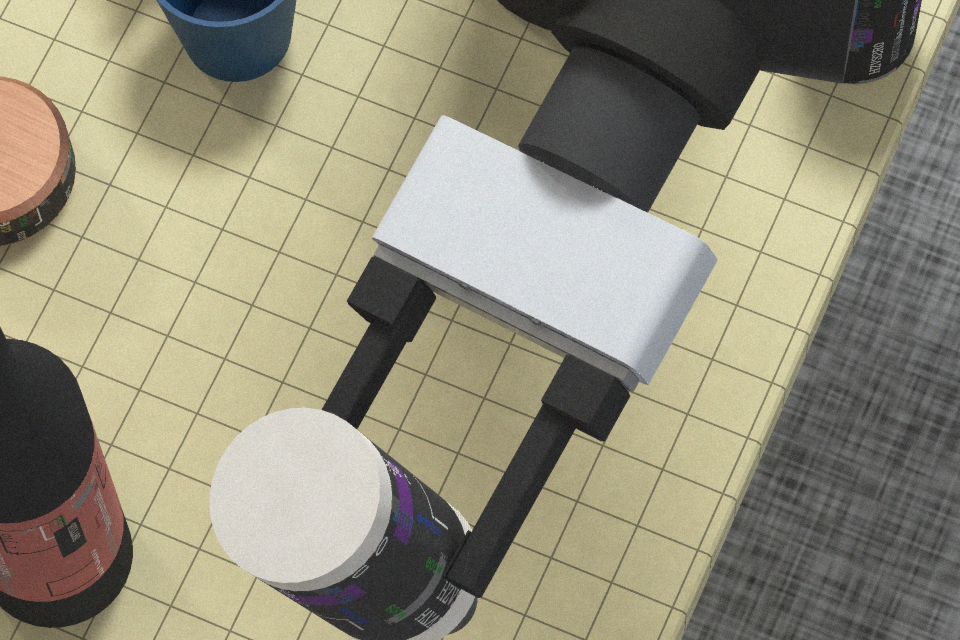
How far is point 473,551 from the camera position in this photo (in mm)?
1391

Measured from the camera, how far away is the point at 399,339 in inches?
56.37

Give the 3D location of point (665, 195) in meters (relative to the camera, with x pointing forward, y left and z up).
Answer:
(1.834, -0.096, 0.064)

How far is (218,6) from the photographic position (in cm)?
188.1

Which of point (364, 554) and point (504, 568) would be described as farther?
point (504, 568)

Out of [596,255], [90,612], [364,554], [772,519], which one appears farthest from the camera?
[772,519]

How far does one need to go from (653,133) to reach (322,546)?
22.4 cm

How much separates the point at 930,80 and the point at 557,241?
1246 mm

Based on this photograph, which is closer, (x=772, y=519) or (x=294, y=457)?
(x=294, y=457)

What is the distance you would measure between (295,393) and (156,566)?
114 millimetres

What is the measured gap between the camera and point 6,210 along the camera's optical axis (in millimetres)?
1803

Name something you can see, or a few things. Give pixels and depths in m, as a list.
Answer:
- bottle (339, 527): 1.313 m

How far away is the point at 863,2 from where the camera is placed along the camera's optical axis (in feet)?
5.809

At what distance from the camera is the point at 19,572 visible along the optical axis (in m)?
1.676

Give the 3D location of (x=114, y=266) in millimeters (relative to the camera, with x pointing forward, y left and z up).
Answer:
(1827, 188, 28)

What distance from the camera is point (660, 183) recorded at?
1.423 meters

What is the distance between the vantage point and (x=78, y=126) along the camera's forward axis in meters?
1.860

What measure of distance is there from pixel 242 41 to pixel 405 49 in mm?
103
